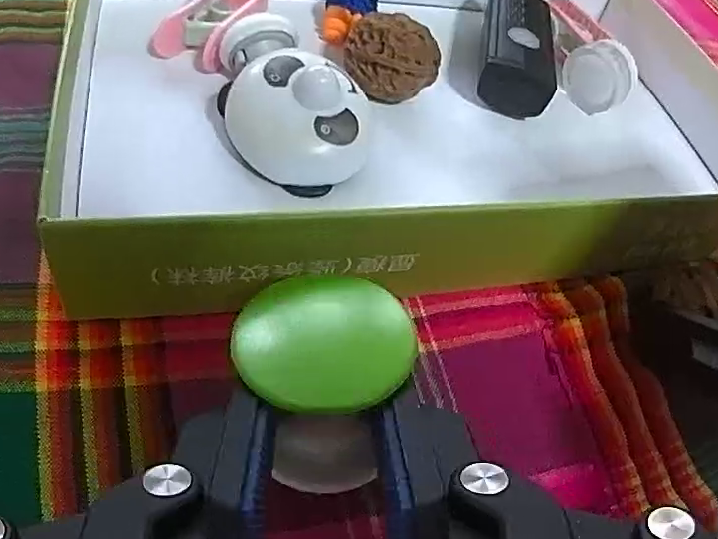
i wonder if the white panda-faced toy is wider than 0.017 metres yes
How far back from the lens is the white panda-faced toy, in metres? Roughly 0.165 metres from the viewpoint.
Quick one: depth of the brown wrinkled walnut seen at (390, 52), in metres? Roughly 0.189 metres.
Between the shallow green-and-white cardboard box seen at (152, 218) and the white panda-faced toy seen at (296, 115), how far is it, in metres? Around 0.065 metres, point to point.
